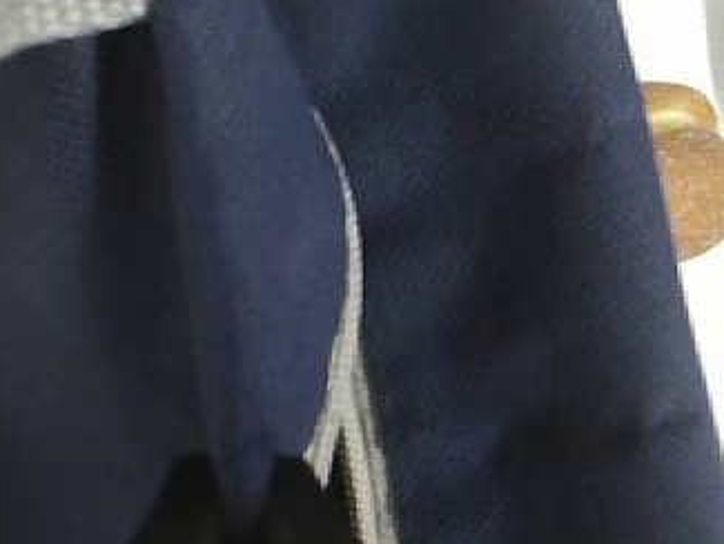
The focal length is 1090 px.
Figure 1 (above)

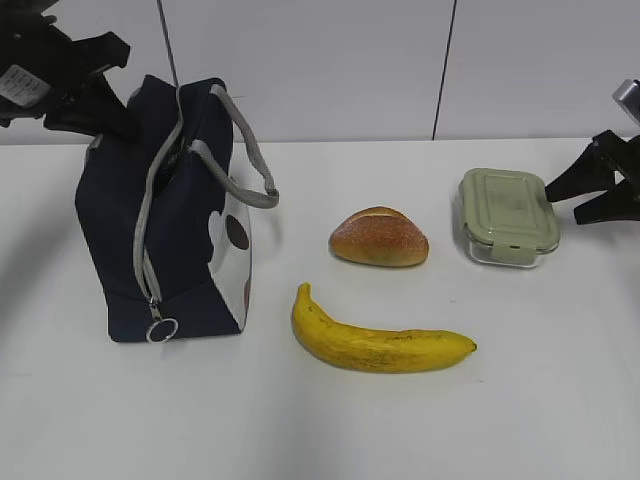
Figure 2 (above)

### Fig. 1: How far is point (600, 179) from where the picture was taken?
5.1in

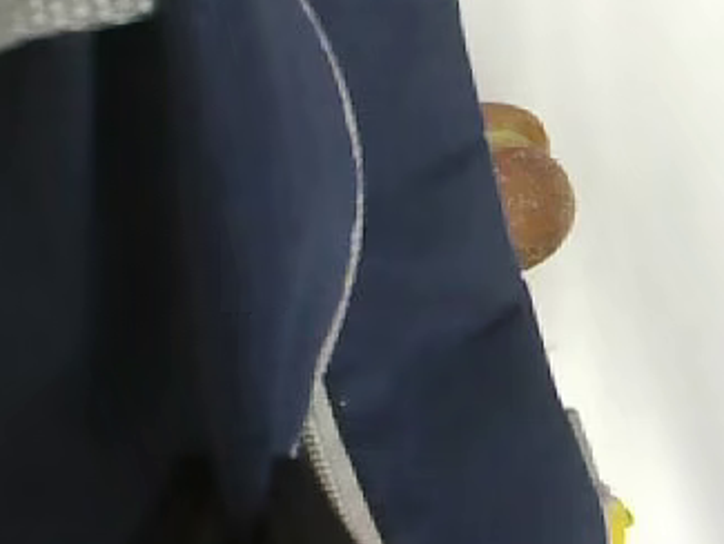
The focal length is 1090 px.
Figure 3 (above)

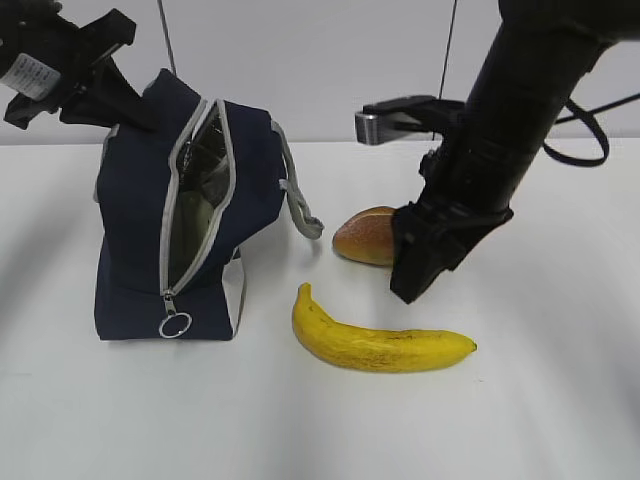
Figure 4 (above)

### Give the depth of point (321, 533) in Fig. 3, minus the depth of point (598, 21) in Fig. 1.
-1.1in

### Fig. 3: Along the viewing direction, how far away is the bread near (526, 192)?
14.7in

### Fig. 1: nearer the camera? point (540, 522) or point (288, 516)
point (288, 516)

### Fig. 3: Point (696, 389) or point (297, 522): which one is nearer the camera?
point (297, 522)

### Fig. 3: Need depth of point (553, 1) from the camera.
18.2in

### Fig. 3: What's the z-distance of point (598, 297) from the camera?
18.3in

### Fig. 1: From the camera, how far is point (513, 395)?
5.4in

